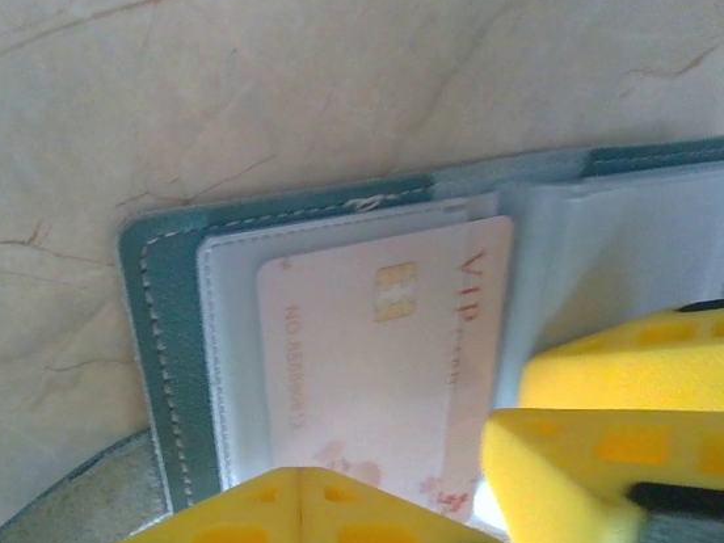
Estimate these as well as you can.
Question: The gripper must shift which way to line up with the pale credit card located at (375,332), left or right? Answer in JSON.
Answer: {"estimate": "right"}

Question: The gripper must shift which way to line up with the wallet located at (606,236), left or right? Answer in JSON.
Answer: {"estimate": "right"}

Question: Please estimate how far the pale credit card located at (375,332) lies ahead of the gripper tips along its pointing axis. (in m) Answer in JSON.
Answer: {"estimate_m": 0.018}

